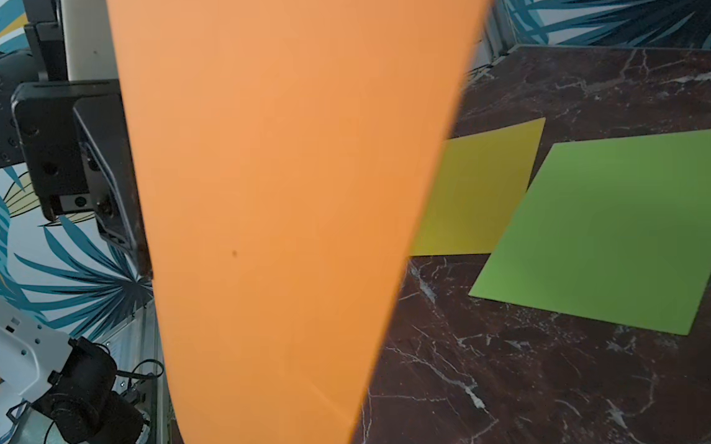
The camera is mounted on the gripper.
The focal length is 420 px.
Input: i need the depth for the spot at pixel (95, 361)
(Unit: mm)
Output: 413
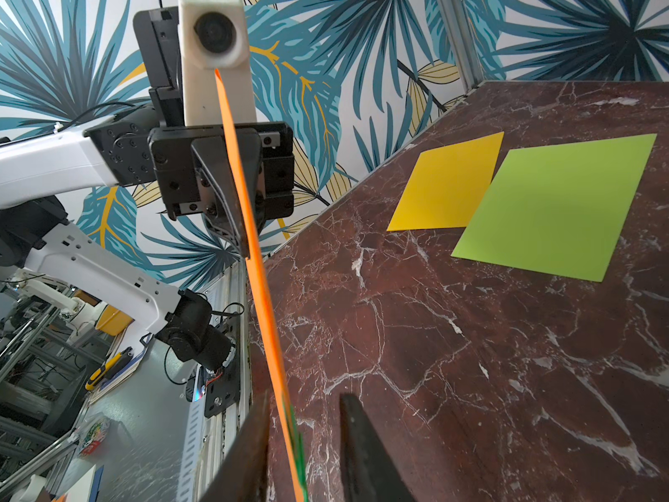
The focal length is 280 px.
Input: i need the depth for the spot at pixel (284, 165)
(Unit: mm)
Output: 225
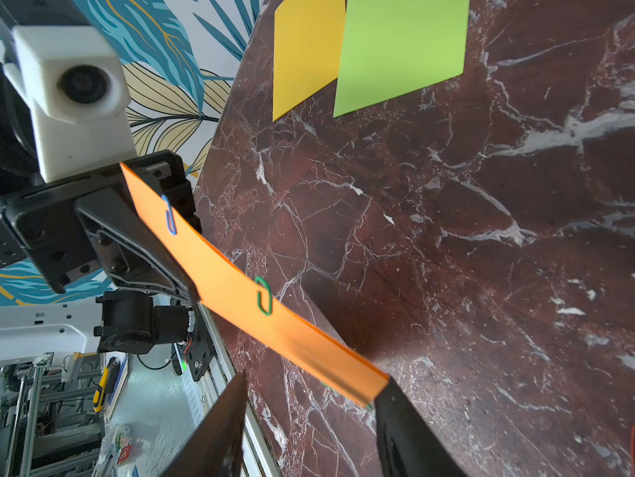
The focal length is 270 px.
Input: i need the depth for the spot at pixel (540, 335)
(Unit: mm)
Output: 186
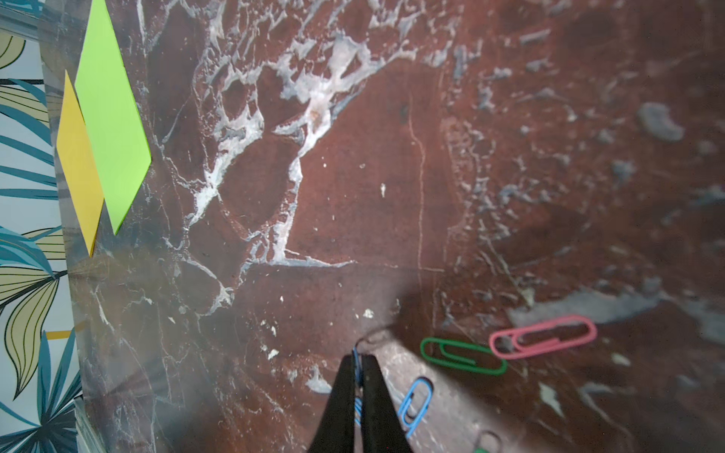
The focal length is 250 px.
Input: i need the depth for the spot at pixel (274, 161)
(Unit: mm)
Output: 139
